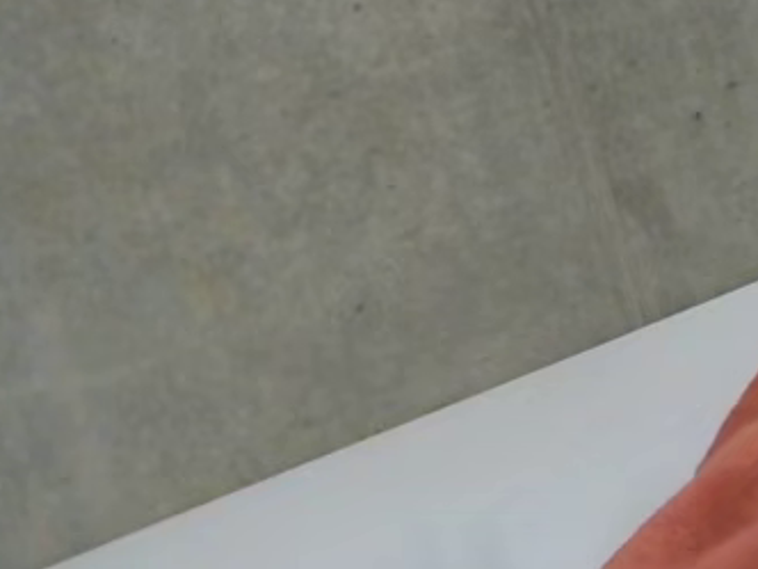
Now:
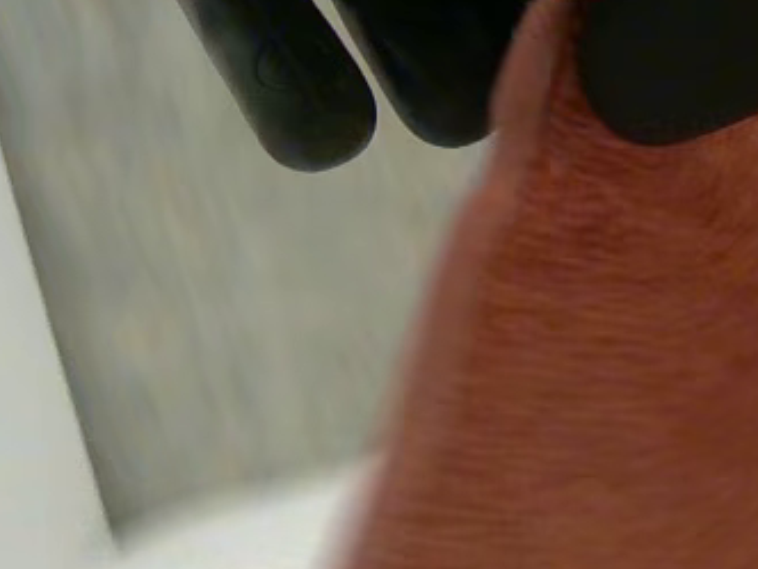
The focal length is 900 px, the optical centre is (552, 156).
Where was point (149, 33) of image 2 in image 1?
out of view
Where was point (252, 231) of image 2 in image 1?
[47, 315]
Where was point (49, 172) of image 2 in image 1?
out of view
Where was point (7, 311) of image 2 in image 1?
out of view
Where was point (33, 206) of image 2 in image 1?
out of view
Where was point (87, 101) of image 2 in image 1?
out of view
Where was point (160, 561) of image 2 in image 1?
out of view
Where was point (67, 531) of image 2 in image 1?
out of view
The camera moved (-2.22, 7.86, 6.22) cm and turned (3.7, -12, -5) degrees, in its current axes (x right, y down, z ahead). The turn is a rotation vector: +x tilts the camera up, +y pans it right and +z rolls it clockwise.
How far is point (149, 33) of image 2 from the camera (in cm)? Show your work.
Same point in image 1: out of view, so can't triangulate
Depth ≈ 62.1 cm
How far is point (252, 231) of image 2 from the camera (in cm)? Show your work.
Same point in image 1: (47, 315)
Lens distortion: small
Without the rotation = (47, 315) rotated by (-3.7, 12, 5) degrees = (254, 325)
Disparity in y = 325 - 231 = 94 px
Pixels from centre = 325 - 156 = 169 px
Depth = (focal length × move down - pixels from centre × move ahead) / disparity = (900 × 7.86 - 169 × 6.22) / 94 = (7074 - 1051.18) / 94 = 6022.82 / 94 = 64.1 cm
